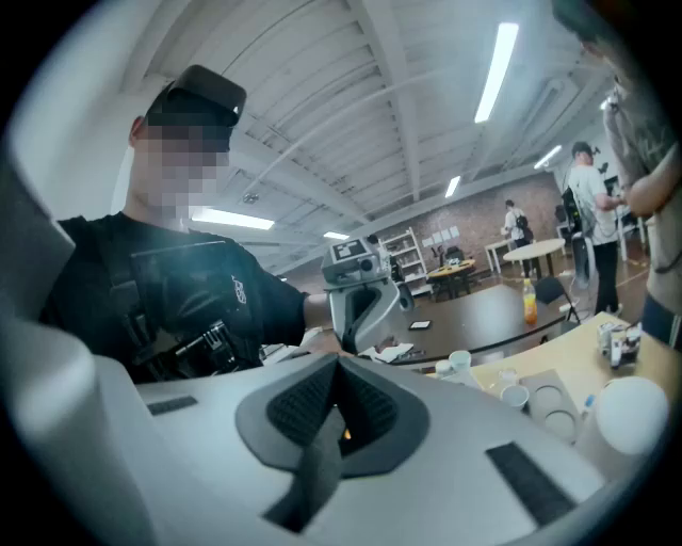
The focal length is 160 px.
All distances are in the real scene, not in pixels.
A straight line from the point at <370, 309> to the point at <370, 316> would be 0.010 m long.
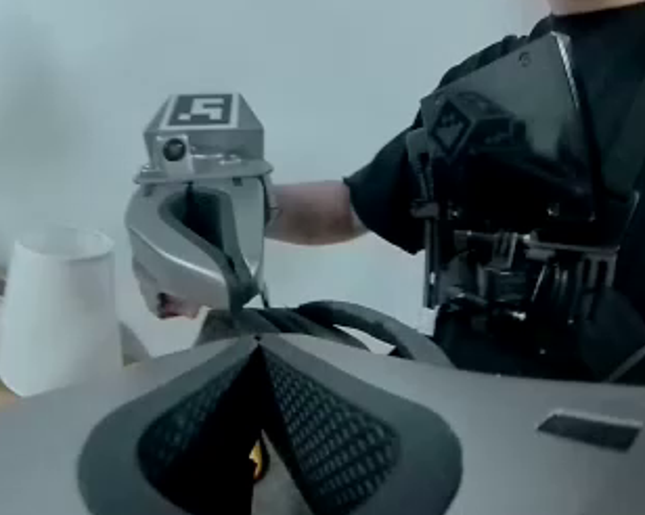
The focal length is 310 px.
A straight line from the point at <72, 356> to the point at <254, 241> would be 0.305 m long.
